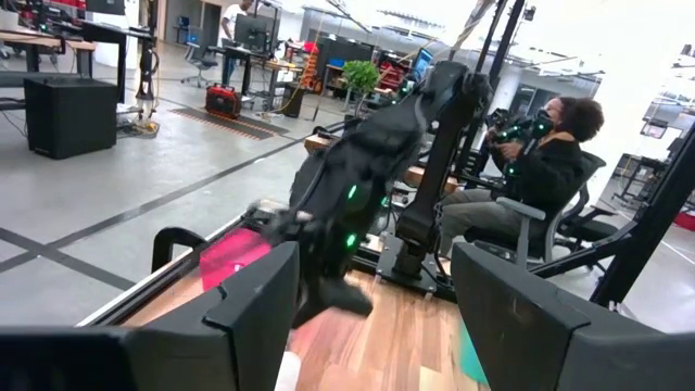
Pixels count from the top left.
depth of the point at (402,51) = 4.597 metres
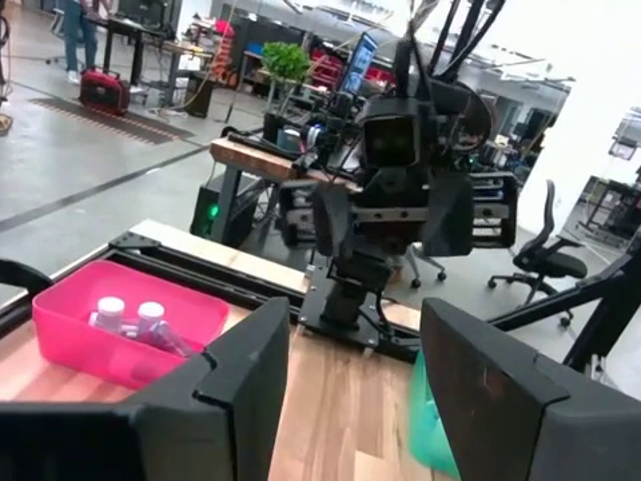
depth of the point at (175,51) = 4.922 metres
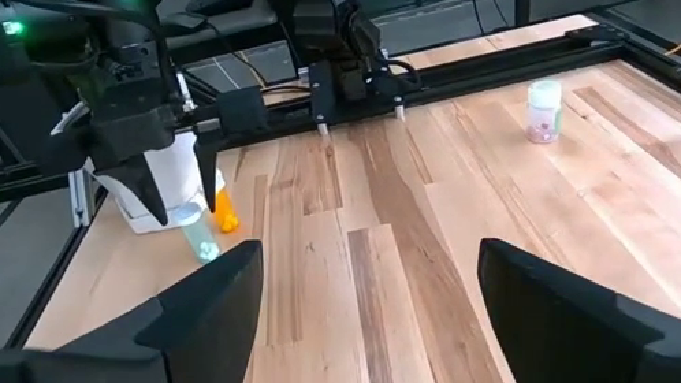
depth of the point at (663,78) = 0.525 metres
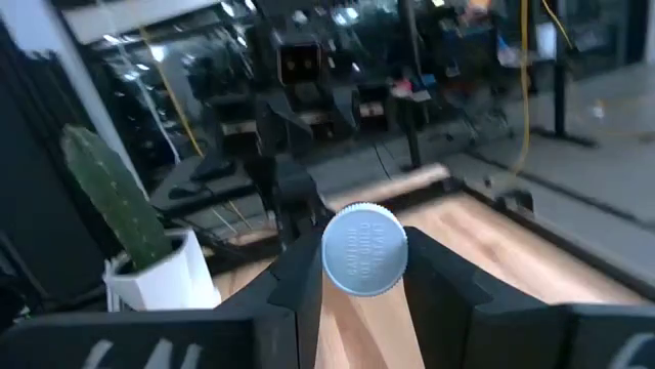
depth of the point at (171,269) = 0.499 metres
